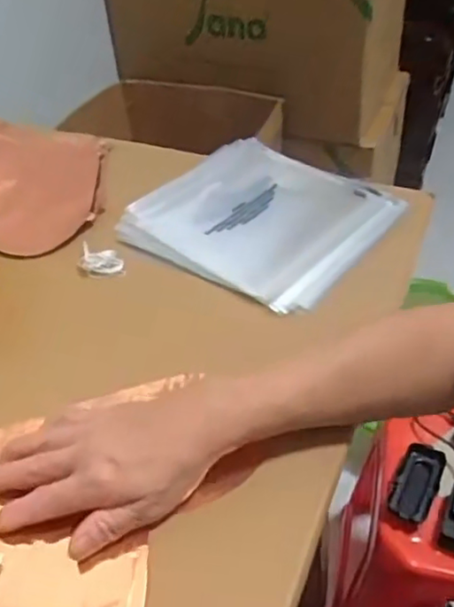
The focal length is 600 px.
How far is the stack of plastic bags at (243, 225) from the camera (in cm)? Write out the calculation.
Opposite edges: (118, 234), (405, 205)
Real size ≈ 30.9 cm
Size in pixels = sqrt((405 - 118)^2 + (234 - 205)^2) = 288 px
Distance = focal length * real size / size in pixels = 600 * 30.9 / 288 = 64.4 cm
